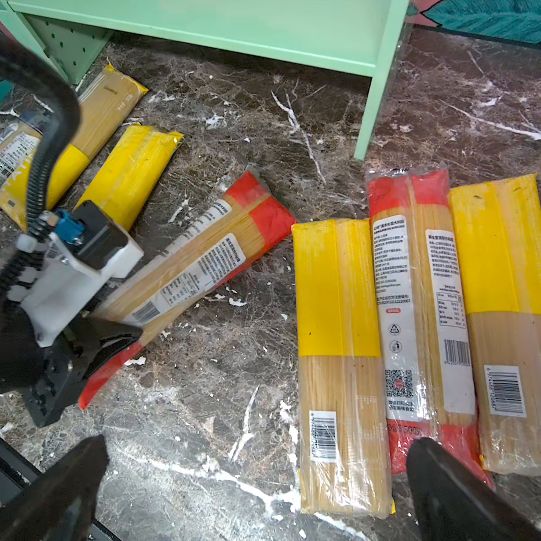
Which way, left or right, should the robot turn its wrist to bring the short yellow pack @ (130,168) to the middle of the picture?
Answer:
left
To separate the short yellow pack @ (130,168) from the red pack @ (415,304) by inserting the gripper between them, on which side of the short yellow pack @ (130,168) does it enter in the image, right or left?
Answer:
right
After a 90-degree clockwise rotation of the image, is the red pack @ (415,304) positioned below or above the angled red-ended pack @ (200,262)?
Answer:
below
